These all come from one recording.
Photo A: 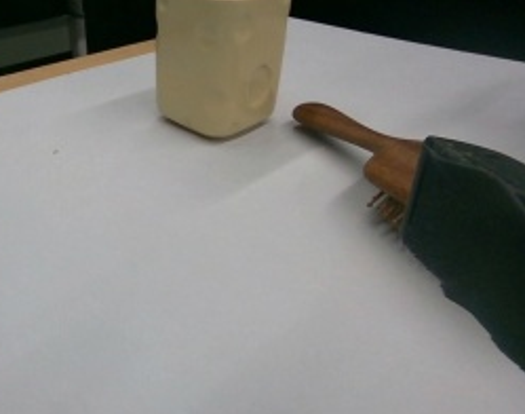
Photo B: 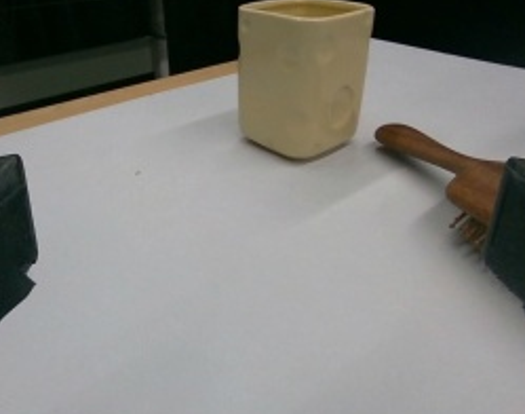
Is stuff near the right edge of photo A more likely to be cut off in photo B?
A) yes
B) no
A)

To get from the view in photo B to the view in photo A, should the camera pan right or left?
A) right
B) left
A)

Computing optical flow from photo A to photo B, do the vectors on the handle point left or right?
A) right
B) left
A)

